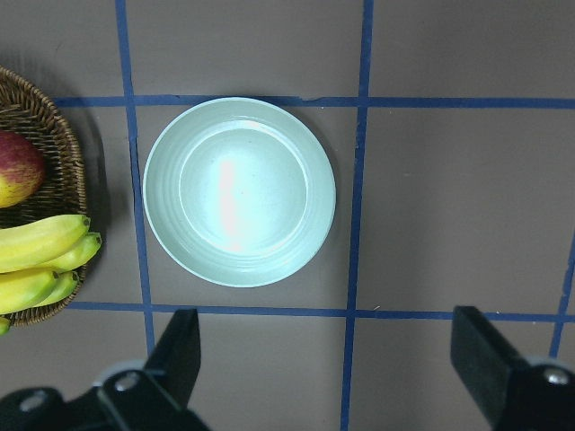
Operator: Work out how much the end effector should move sideways and vertically to point at the pale mint plate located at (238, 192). Report lengths in cm. A rough figure will do. Leave out the unit. Positive means left and down.
Robot: 8, 0
Operator: Range to the pale mint plate, in cm? A rough figure will do. Leave out the unit.
Robot: 45
